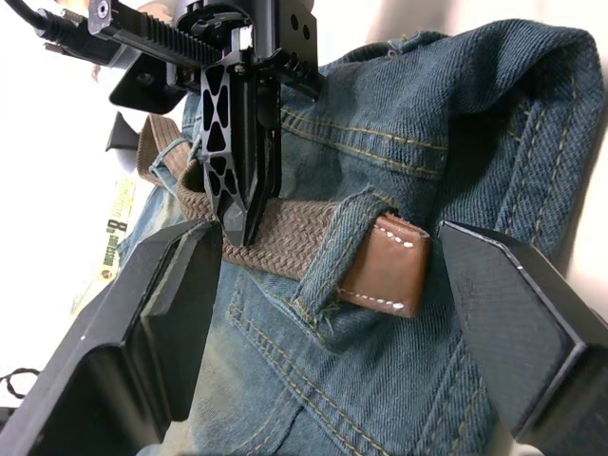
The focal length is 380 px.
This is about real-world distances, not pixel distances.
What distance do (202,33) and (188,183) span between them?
7.6 cm

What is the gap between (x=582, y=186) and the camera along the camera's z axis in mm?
95

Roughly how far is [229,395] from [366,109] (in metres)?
0.150

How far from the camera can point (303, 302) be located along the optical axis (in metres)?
0.123

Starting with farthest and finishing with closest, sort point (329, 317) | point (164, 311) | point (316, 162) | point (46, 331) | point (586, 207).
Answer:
point (46, 331)
point (316, 162)
point (329, 317)
point (586, 207)
point (164, 311)

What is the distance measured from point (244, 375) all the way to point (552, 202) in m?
0.151

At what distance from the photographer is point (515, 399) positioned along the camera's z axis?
0.238 feet

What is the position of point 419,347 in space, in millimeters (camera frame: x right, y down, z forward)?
(34, 34, 107)

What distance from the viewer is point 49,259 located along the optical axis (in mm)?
649

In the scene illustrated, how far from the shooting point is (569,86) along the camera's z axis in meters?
0.100

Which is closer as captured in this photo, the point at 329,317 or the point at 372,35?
the point at 329,317

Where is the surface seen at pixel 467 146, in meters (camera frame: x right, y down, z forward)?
(0.052, -0.025, 0.117)

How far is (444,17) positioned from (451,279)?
0.116 meters

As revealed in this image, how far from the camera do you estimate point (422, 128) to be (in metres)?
0.112

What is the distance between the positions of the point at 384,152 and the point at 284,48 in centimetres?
6.0

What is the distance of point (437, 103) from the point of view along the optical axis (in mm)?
109

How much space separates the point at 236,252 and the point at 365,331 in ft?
0.234

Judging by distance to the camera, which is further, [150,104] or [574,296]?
[150,104]

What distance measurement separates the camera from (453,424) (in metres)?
0.091

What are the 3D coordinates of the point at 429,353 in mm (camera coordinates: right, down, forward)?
(35, 35, 103)

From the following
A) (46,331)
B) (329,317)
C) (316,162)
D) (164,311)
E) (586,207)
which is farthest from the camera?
(46,331)

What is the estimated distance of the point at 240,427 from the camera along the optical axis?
17.0 centimetres

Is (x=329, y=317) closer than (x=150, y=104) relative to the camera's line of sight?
Yes
